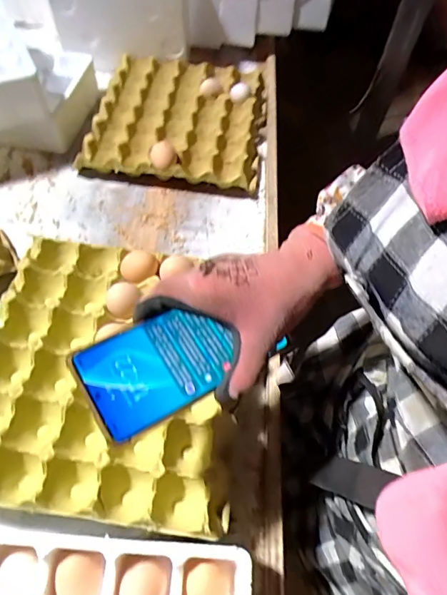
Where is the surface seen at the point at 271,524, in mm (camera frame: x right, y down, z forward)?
(50, 235, 440)

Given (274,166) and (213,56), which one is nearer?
(274,166)

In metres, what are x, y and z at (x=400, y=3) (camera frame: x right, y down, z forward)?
(0.650, -1.084, 1.567)

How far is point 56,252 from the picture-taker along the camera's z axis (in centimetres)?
52.6

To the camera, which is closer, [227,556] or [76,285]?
[227,556]

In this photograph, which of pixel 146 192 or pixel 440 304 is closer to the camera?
pixel 440 304

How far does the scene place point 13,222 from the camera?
2.067 feet

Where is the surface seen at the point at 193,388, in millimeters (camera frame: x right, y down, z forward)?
(-22, 66, 311)

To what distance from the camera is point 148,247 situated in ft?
2.061

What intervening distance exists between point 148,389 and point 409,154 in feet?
0.723

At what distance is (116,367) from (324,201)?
0.201m

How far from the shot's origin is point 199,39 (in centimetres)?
90.5

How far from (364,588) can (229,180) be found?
555 millimetres

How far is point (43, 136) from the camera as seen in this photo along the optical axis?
698 mm

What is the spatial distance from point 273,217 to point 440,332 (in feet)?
1.546

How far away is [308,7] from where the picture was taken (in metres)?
0.851

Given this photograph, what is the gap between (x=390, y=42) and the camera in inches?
66.47

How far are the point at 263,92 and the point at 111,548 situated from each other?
2.676 feet

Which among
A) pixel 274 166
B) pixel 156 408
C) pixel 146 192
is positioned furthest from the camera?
pixel 274 166

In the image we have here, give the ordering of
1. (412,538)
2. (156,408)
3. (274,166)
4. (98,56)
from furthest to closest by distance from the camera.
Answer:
(98,56), (274,166), (156,408), (412,538)

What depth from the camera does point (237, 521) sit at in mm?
444

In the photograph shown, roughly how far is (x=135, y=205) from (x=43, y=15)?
0.501 m

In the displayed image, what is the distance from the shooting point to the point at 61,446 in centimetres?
40.1
